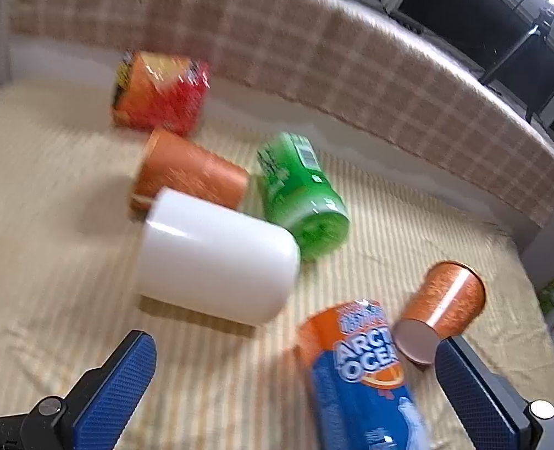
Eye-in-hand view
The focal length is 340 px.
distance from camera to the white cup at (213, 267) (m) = 0.196
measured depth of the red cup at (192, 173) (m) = 0.250
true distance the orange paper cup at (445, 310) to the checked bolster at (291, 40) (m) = 0.315
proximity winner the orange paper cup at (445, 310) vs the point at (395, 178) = orange paper cup at (445, 310)
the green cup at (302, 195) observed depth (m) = 0.278
